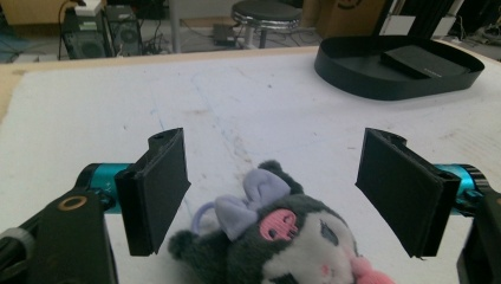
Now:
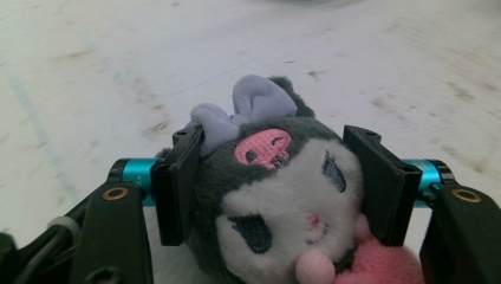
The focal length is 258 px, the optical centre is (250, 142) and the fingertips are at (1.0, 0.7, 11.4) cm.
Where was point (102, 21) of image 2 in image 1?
[218, 91]
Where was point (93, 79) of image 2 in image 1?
[208, 131]
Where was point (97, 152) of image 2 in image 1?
[205, 182]
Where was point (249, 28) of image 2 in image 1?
[322, 115]
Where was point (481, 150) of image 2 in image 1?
out of view
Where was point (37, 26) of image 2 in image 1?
[178, 88]
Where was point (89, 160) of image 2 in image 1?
[199, 186]
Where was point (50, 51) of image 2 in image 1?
[184, 106]
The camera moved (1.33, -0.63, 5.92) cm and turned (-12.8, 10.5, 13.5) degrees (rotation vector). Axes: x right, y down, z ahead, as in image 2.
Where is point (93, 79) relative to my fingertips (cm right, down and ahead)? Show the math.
Same point in image 1: (208, 131)
Lens distortion: small
With the camera's turn undone = (208, 131) rotated by (12.8, -10.5, -13.5) degrees = (147, 87)
Disparity in x = 147 - 93 = 54 px
Pixels from centre = 147 - 250 = -103 px
Depth = (focal length * move right - pixels from centre * move ahead) / disparity = (258 * 1.33 - (-103) * 5.92) / 54 = (343.14 - (-609.76)) / 54 = 952.9 / 54 = 17.6 cm
Right of the camera = (x - centre x) * depth / focal length = (93 - 250) * 17.6 / 258 = -10.7 cm
Down from the camera = (y - centre y) * depth / focal length = (79 - 142) * 17.6 / 258 = -4.3 cm
From the fingertips = (right, down, depth) - fingertips = (-10.7, -4.3, 17.6) - (1.0, 0.7, 11.4) = (-11.7, -5.0, 6.2) cm
Between the fingers? no
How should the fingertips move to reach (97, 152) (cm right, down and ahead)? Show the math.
Same point in image 1: (205, 182)
Lens distortion: small
With the camera's turn undone = (205, 182) rotated by (12.8, -10.5, -13.5) degrees = (160, 140)
Disparity in x = 160 - 97 = 63 px
Pixels from centre = 160 - 250 = -90 px
Depth = (focal length * move right - pixels from centre * move ahead) / disparity = (258 * 1.33 - (-90) * 5.92) / 63 = (343.14 - (-532.8)) / 63 = 875.94 / 63 = 13.9 cm
Right of the camera = (x - centre x) * depth / focal length = (97 - 250) * 13.9 / 258 = -8.2 cm
Down from the camera = (y - centre y) * depth / focal length = (152 - 142) * 13.9 / 258 = 0.5 cm
From the fingertips = (right, down, depth) - fingertips = (-8.2, 0.5, 13.9) - (1.0, 0.7, 11.4) = (-9.2, -0.2, 2.5) cm
Between the fingers? no
